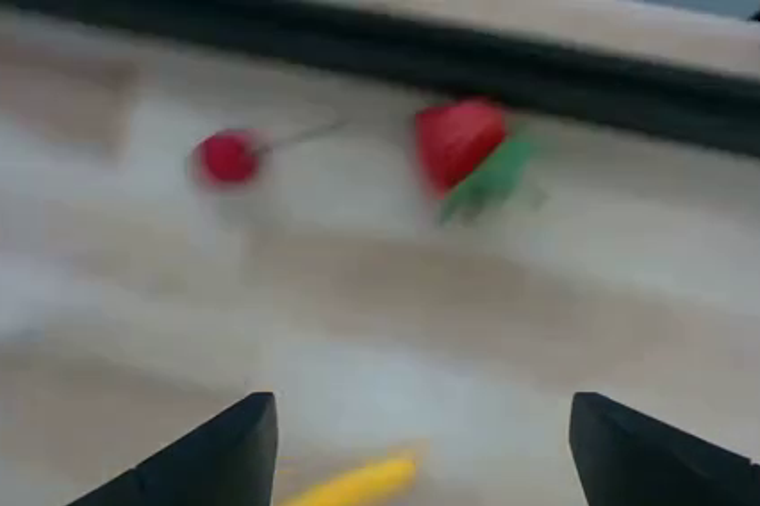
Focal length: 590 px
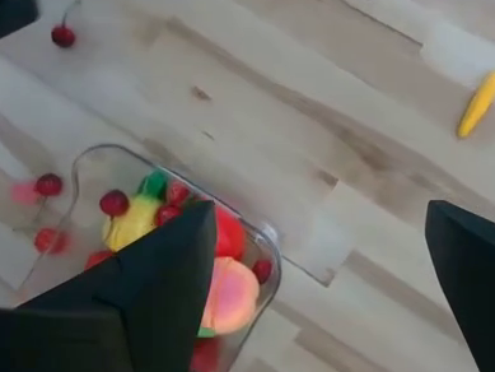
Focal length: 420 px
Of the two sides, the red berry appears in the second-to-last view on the left.
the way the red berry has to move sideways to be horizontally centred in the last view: right.
